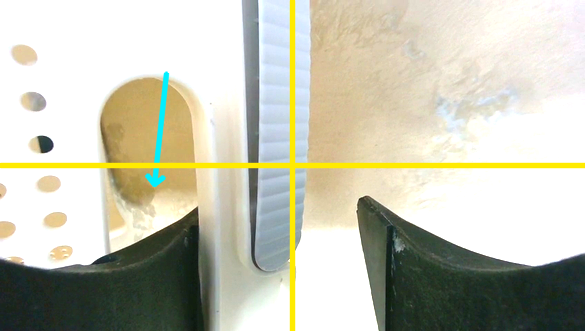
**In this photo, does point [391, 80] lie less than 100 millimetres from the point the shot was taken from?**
Nope

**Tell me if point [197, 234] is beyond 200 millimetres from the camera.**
Nope

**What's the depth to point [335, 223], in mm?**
242

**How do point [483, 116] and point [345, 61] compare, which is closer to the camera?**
point [483, 116]

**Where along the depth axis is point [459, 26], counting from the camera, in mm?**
165

